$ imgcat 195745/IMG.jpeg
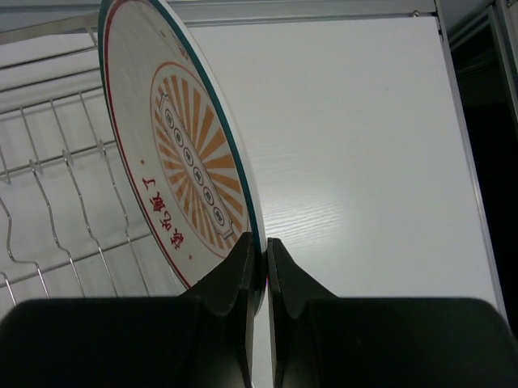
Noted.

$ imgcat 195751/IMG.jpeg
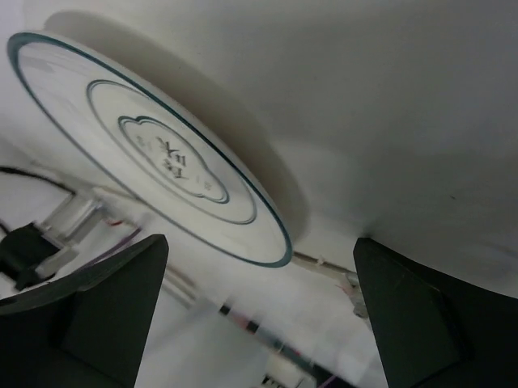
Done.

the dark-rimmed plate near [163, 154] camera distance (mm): 187
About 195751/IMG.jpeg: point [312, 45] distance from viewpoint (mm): 81
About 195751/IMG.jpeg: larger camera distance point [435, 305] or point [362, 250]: point [362, 250]
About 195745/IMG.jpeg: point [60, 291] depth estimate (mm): 339
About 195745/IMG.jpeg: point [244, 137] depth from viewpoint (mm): 395
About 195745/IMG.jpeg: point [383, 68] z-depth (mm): 440
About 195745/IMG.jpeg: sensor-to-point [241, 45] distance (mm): 407
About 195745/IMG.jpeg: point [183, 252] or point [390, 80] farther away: point [390, 80]
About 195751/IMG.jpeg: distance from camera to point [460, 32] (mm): 61
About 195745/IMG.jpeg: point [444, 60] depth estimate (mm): 462
